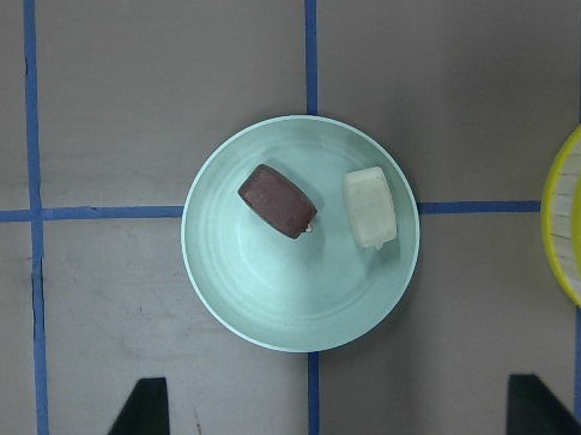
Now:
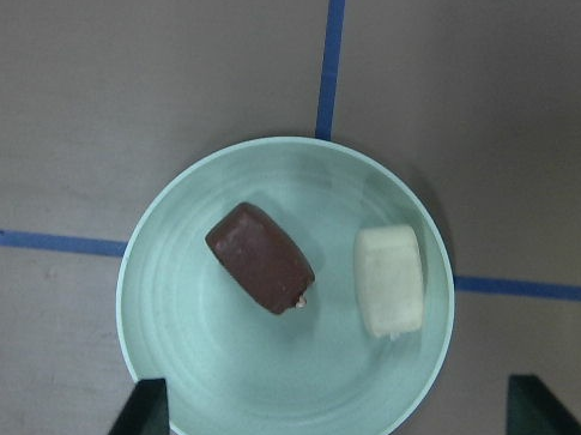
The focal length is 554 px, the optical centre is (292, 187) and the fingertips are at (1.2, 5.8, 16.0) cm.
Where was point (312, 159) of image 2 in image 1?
[305, 131]
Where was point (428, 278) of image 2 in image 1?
[398, 204]
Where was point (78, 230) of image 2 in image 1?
[148, 201]
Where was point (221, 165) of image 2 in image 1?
[241, 143]
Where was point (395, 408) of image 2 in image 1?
[387, 300]
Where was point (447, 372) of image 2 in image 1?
[424, 273]
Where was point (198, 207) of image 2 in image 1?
[230, 174]
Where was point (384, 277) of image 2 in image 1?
[364, 202]
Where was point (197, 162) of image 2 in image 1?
[224, 142]
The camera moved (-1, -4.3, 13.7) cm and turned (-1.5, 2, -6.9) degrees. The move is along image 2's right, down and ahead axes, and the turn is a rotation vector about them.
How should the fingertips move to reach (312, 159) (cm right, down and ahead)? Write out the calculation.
Match in image 1: (305, 131)
Lens distortion: small
Without the rotation = (305, 131) rotated by (1.5, -2, 6.9) degrees = (293, 117)
Parallax in y = 117 - 159 = -42 px
Pixels from centre = 117 - 187 = -70 px
Depth = (focal length * move down - pixels from centre * move ahead) / parallax = (554 * (-4.3) - (-70) * 13.7) / (-42) = (-2382.2 - (-959)) / (-42) = -1423.2 / (-42) = 33.9 cm
Right of the camera = (x - centre x) * depth / focal length = (312 - 292) * 33.9 / 554 = 1.2 cm
Down from the camera = (y - centre y) * depth / focal length = (159 - 187) * 33.9 / 554 = -1.7 cm
Offset = (right, down, depth) - fingertips = (1.2, -1.7, 33.9) - (1.2, 5.8, 16.0) = (0.0, -7.5, 17.9) cm
Between the fingers? no
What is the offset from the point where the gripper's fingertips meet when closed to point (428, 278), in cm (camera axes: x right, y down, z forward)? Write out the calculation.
Match in image 1: (398, 204)
Lens distortion: small
Without the rotation = (398, 204) rotated by (1.5, -2, 6.9) degrees = (376, 201)
Parallax in y = 201 - 278 = -77 px
Pixels from centre = 201 - 187 = 14 px
Depth = (focal length * move down - pixels from centre * move ahead) / parallax = (554 * (-4.3) - 14 * 13.7) / (-77) = (-2382.2 - 191.8) / (-77) = -2574 / (-77) = 33.4 cm
Right of the camera = (x - centre x) * depth / focal length = (428 - 292) * 33.4 / 554 = 8.2 cm
Down from the camera = (y - centre y) * depth / focal length = (278 - 187) * 33.4 / 554 = 5.5 cm
Offset = (right, down, depth) - fingertips = (8.2, 5.5, 33.4) - (1.2, 5.8, 16.0) = (7.0, -0.3, 17.4) cm
Between the fingers? no
